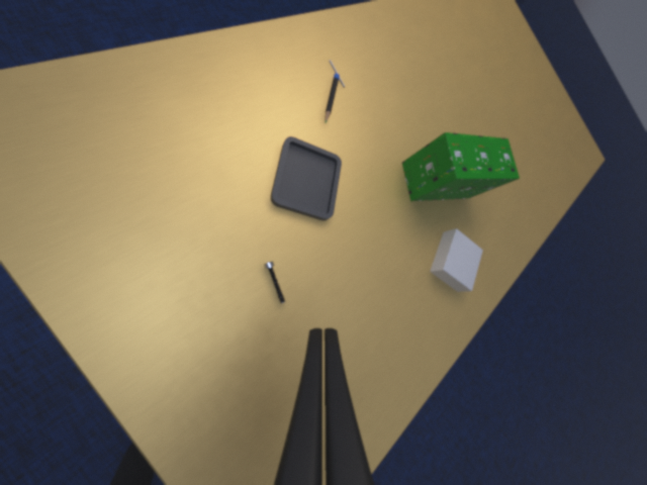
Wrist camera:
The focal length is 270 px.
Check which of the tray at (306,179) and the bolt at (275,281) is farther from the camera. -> tray
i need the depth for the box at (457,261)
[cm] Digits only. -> 44.2
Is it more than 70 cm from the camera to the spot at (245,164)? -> No.
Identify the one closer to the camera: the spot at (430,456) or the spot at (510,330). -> spot at (430,456)
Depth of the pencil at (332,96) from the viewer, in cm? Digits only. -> 43.1
